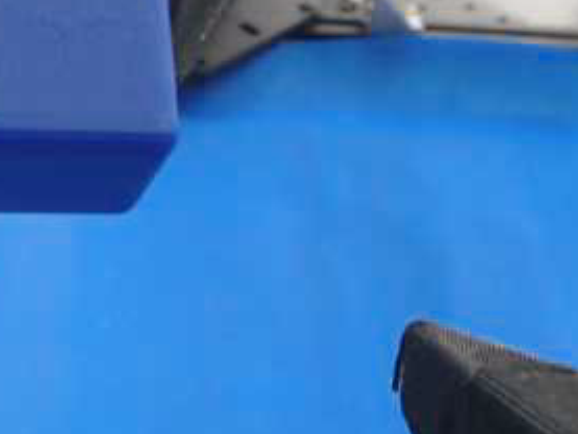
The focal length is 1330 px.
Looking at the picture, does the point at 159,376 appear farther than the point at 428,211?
No

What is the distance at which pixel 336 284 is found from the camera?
56.6 centimetres

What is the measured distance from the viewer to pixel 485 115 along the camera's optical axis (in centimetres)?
66.8

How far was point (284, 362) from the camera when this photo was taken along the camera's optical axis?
1.736 ft

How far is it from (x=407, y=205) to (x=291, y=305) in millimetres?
89

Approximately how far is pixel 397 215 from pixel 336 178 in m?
0.035

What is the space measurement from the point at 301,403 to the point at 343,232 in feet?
0.335

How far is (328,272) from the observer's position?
0.571 metres

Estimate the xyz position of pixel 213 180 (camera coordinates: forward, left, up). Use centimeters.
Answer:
(60.4, 3.4, 1.7)

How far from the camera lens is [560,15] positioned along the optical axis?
749mm

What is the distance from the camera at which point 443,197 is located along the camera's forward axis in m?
0.618

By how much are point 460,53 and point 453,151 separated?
54mm

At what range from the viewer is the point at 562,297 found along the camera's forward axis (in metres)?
0.580

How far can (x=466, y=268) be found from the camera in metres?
0.584

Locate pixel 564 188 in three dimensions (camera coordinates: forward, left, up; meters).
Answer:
(0.634, -0.127, 0.013)

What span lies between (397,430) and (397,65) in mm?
219

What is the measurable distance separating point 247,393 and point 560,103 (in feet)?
0.828

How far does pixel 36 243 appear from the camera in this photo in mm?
558

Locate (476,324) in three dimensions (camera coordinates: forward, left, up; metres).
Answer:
(0.560, -0.078, -0.045)
